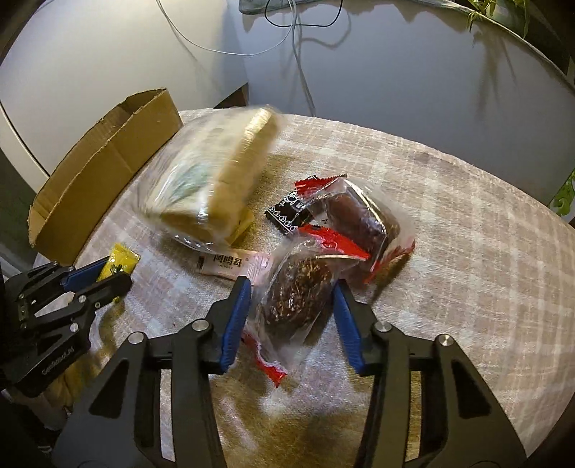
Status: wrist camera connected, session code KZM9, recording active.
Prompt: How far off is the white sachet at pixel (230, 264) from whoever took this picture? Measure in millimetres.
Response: About 140 mm

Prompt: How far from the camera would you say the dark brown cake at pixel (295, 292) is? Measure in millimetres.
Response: About 97 mm

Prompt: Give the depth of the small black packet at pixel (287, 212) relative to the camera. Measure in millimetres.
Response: About 153 mm

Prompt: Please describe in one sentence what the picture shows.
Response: A black gripper holds a clear packet with red edges and brown contents above a checked cloth, on which other packets and a brown cardboard box lie, while a second gripper at the left holds a small yellow item.

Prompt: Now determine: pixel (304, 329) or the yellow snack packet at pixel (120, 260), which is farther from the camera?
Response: The yellow snack packet at pixel (120, 260)

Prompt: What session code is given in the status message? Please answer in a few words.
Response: The session code is KZM9.

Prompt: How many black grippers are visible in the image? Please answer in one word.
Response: Two

